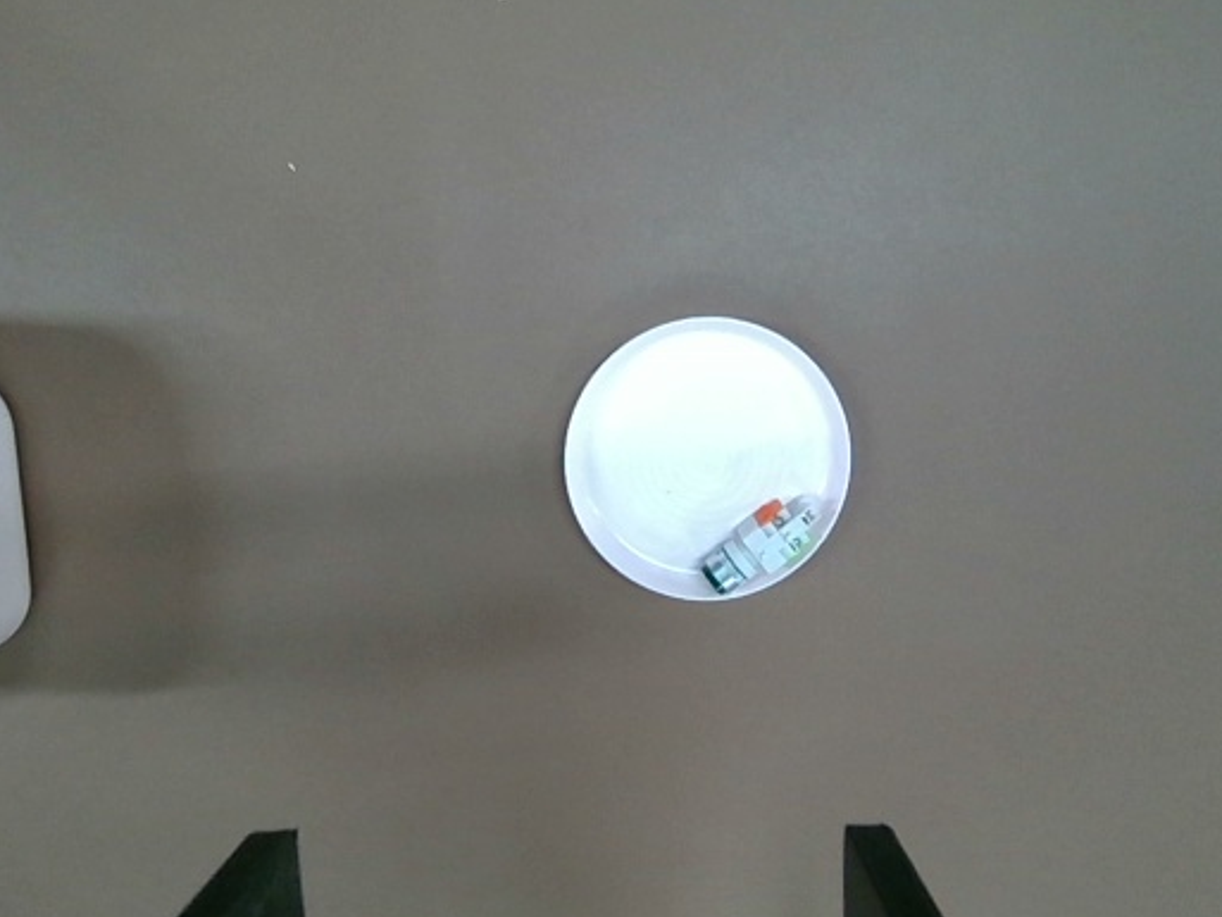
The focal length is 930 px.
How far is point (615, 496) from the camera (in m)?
0.615
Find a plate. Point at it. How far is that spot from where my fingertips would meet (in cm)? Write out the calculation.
Where the fingertips would meet: pixel (573, 844), depth ~ 16.4 cm
Plate: pixel (706, 420), depth ~ 60.5 cm
Ahead = object depth - fingertip depth = 60.5 - 16.4 = 44.1 cm
Right of the fingertips ~ 5.8 cm
Down from the fingertips ~ -11.8 cm
Straight-line distance = sqrt(ahead**2 + right**2 + down**2) = sqrt(44.1**2 + 5.8**2 + (-11.8)**2) = 46.0 cm
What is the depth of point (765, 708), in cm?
64.6
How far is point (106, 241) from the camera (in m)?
0.589
